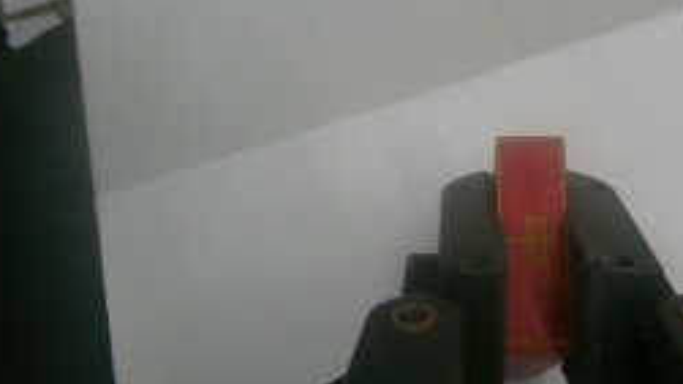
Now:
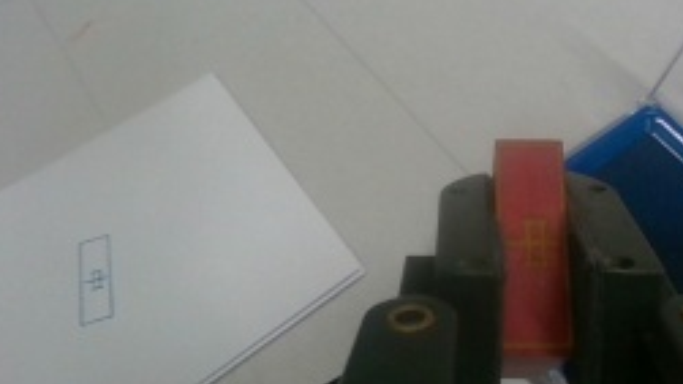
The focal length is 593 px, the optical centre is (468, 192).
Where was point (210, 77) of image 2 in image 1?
[674, 14]
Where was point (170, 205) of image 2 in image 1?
hidden
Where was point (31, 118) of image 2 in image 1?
[411, 4]
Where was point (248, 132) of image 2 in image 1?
out of view
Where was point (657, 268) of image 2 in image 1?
on the gripper
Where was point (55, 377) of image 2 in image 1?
out of view
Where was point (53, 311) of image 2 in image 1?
hidden
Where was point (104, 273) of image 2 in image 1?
hidden
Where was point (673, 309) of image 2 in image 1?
on the gripper
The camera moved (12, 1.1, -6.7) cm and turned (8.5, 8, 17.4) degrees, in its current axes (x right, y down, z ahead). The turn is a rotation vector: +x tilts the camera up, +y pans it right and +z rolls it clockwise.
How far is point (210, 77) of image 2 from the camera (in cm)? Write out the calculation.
Match in image 1: (674, 14)
Lens distortion: small
Corrected for the turn = (674, 14) rotated by (-8.5, -8, -17.4) degrees = (535, 72)
Shift in x = 535 - 210 = 325 px
Pixels from centre = 535 - 468 = 67 px
Depth = (focal length * move right - pixels from centre * move ahead) / shift = (593 * 12 - 67 * (-6.7)) / 325 = (7116 - (-448.9)) / 325 = 7564.9 / 325 = 23.3 cm
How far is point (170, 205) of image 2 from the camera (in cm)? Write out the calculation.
Match in image 1: hidden, so can't triangulate
Depth by eye ≈ 20.1 cm
